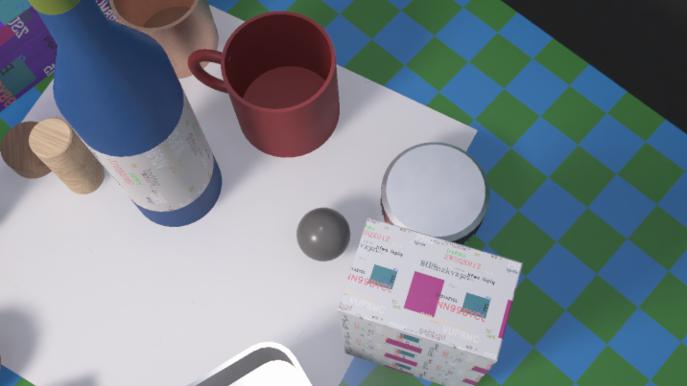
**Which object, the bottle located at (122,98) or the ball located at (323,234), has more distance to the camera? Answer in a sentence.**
In this photo, of the bottle located at (122,98) and the ball located at (323,234), the more distant one is the ball.

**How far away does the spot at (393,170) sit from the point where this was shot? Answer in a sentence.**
In camera coordinates, the spot at (393,170) has a depth of 25.7 inches.

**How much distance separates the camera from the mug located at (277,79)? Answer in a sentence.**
Along the camera's viewing axis, the mug located at (277,79) is 28.3 inches out.

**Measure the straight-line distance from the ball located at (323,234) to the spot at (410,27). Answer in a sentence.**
The direct distance between the ball located at (323,234) and the spot at (410,27) works out to 8.8 inches.

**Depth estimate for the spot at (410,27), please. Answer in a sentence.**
The camera sees the spot at (410,27) at a depth of 29.1 inches.

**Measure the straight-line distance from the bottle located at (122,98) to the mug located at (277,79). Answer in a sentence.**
The distance from the bottle located at (122,98) to the mug located at (277,79) is 9.7 inches.

